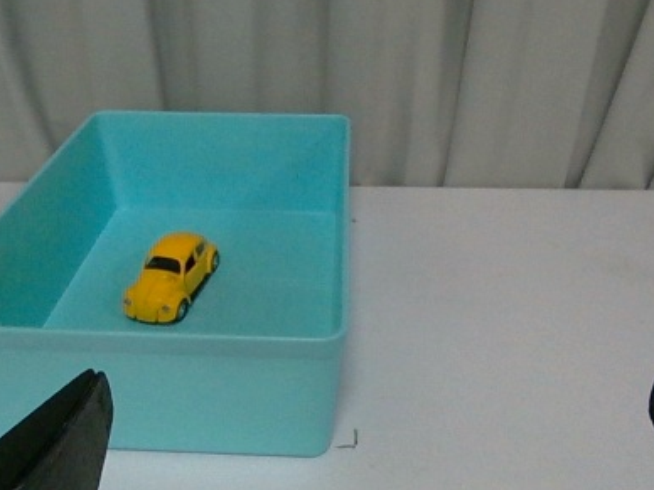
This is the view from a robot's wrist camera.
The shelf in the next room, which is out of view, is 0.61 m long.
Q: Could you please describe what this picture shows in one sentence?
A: A yellow toy car sits inside an open teal bin on a white table, with a pale grey curtain behind it and dark gripper parts at the edges of the view.
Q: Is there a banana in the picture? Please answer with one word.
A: No
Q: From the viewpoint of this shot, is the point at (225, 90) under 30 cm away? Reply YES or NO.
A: NO.
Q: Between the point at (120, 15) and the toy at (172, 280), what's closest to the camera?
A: The toy at (172, 280).
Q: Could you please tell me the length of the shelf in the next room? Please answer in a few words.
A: 0.61 m
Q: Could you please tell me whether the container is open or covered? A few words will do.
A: Open at the top
